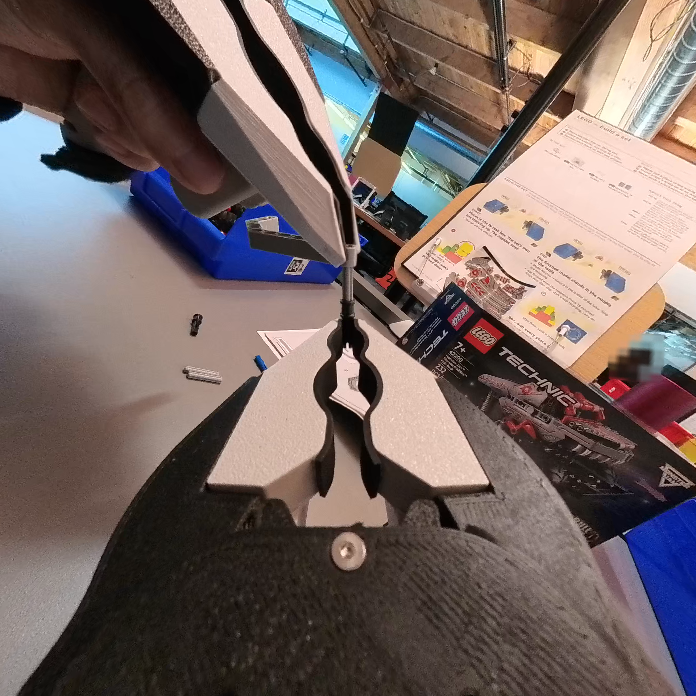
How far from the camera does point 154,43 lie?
77 mm

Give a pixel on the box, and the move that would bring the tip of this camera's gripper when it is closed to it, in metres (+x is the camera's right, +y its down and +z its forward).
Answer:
(527,395), offset (0.196, 0.066, 0.165)

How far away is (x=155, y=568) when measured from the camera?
51 mm

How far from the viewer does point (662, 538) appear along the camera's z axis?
364mm

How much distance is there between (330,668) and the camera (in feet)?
0.13

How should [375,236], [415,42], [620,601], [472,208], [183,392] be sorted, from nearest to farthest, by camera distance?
[183,392] < [620,601] < [472,208] < [375,236] < [415,42]

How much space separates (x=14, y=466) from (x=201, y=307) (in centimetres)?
18.0

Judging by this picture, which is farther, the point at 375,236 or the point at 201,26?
the point at 375,236

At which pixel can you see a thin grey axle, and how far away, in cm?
(347, 286), 12.7 cm

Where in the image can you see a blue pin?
(260, 363)

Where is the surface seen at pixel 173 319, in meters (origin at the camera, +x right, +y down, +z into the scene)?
(-0.147, -0.024, 0.245)

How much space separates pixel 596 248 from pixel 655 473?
1.041ft

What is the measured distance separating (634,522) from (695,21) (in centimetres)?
315.3

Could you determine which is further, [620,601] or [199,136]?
[620,601]

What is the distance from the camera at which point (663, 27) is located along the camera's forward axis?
6.802 feet

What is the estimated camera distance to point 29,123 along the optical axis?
1.211 ft

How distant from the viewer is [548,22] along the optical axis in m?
3.27

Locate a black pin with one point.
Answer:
(195, 324)

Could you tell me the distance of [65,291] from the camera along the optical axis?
0.677ft

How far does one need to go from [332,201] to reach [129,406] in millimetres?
162

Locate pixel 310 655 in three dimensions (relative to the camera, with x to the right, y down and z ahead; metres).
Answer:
(-0.005, 0.041, 0.039)

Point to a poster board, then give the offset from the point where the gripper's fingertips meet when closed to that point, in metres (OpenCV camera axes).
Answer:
(564,226), offset (0.338, -0.176, 0.302)
